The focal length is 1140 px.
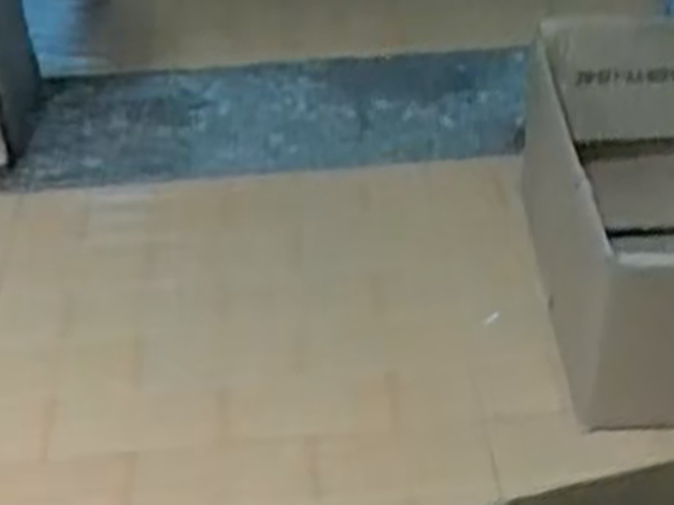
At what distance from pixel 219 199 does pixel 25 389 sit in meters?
0.284

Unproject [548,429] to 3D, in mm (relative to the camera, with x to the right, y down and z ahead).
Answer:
(198, 166, 1056)

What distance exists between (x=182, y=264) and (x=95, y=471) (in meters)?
0.242

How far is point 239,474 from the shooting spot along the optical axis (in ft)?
3.442

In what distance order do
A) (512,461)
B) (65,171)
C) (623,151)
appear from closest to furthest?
(512,461), (623,151), (65,171)

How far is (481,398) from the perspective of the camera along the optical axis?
107.8 cm

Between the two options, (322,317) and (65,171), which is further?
(65,171)

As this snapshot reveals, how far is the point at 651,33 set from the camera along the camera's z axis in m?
1.250

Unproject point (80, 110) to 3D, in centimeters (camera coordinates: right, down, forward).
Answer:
(-33.9, -18.8, 154.3)

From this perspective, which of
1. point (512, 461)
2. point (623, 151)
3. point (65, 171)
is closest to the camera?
point (512, 461)

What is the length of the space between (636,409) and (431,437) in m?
0.192

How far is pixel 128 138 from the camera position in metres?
1.485

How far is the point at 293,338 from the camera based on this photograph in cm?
115.2

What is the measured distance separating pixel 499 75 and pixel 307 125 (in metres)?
0.267

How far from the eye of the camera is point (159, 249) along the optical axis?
4.089 ft

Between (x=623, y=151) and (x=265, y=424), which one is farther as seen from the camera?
(x=623, y=151)

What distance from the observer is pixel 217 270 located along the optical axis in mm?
1203

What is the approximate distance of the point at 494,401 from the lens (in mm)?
1076

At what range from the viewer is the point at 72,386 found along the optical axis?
1175mm

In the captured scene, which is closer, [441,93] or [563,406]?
[563,406]

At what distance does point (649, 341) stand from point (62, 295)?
587 millimetres

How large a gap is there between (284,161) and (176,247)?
273mm

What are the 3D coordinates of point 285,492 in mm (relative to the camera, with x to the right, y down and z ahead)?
(-46, 215, 1027)
